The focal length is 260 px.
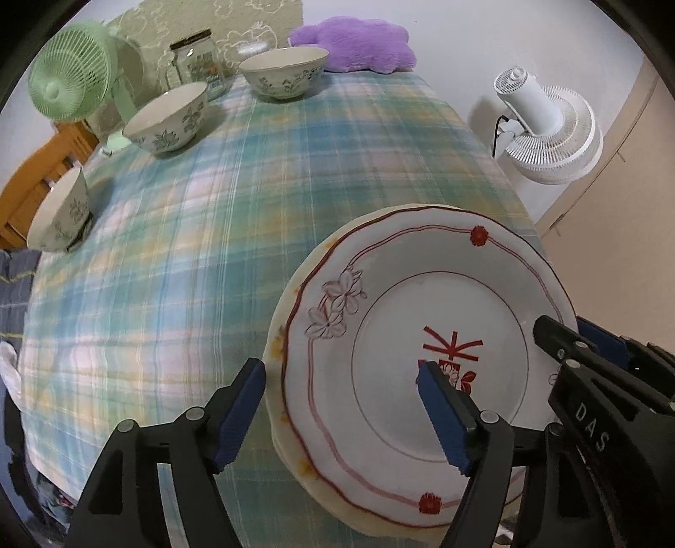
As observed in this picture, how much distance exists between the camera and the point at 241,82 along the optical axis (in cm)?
33.3

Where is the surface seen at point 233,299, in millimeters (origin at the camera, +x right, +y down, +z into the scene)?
(-77, 4, 177)

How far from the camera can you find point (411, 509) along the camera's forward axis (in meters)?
0.088

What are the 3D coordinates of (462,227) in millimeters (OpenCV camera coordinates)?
(73, -39, 139)

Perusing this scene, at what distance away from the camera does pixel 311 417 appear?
0.361ft

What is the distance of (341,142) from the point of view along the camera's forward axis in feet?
0.799

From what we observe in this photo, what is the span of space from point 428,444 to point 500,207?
225mm

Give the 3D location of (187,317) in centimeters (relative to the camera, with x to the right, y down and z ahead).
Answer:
(-11.5, 1.8, 17.1)

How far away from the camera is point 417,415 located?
4.94 inches

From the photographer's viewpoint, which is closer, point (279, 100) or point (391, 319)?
point (391, 319)

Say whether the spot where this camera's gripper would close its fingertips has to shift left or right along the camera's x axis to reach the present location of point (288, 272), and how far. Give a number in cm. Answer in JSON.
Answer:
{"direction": "left", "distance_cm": 3.7}

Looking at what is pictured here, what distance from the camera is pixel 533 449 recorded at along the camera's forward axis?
57 mm

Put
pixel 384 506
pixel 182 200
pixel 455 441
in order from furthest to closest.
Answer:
pixel 182 200 → pixel 384 506 → pixel 455 441

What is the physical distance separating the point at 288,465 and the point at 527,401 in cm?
14.2

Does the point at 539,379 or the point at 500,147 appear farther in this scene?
the point at 500,147

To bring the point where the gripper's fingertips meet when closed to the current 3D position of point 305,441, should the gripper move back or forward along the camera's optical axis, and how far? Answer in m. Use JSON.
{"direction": "back", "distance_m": 0.025}

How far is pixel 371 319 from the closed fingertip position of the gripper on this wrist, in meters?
0.029

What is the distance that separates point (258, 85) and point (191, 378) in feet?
1.118

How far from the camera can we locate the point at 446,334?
140 mm

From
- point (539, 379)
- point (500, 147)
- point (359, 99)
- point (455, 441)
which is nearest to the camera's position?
point (455, 441)

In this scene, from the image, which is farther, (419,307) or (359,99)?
(359,99)

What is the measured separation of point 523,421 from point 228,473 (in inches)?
7.55

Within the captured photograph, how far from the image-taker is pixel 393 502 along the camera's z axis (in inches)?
3.63

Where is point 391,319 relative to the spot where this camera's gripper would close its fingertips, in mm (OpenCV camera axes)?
(29, -21, 11)

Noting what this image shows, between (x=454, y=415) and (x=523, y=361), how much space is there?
95 millimetres

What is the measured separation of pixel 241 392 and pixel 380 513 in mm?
86

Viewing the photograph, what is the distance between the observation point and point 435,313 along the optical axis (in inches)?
5.66
